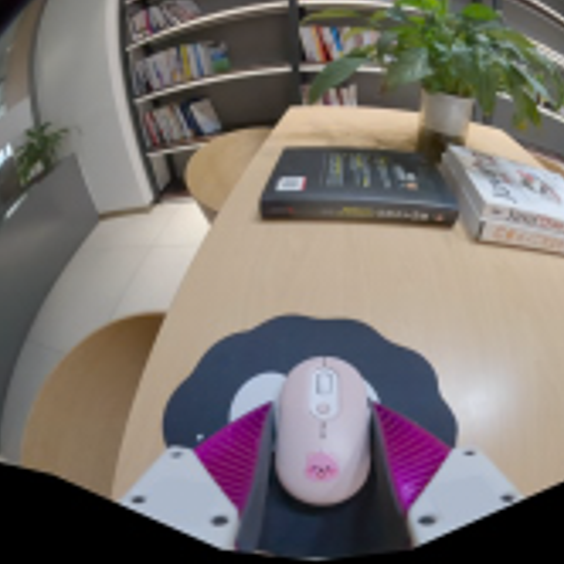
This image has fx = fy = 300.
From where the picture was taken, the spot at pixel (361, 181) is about 36.3 centimeters away.
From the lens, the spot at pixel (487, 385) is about 18.7 centimeters away.
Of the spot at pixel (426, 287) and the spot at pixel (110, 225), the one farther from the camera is the spot at pixel (110, 225).
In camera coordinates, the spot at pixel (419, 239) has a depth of 31.8 centimeters.
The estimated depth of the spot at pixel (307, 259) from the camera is 31.2 centimeters.
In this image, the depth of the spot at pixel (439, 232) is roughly 32.2 centimeters.
